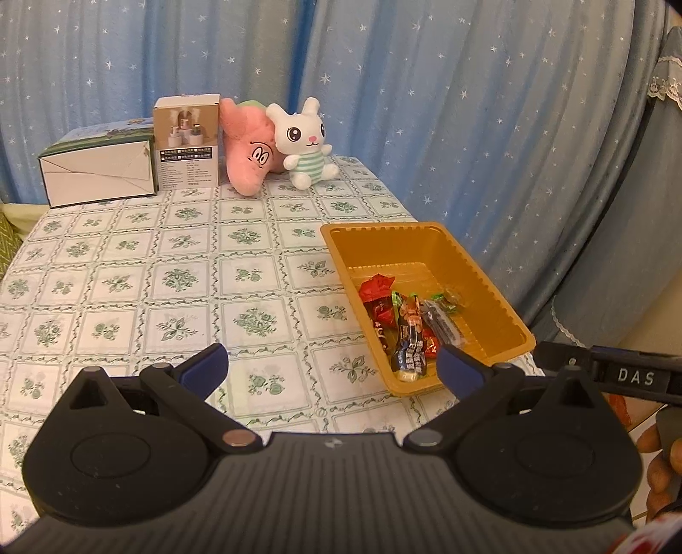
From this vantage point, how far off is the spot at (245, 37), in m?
0.633
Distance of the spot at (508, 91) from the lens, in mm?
763
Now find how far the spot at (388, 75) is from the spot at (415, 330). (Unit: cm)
73.4
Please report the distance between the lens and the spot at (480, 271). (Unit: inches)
16.8
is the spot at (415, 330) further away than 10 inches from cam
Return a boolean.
true
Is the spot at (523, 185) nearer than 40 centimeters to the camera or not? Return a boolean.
false
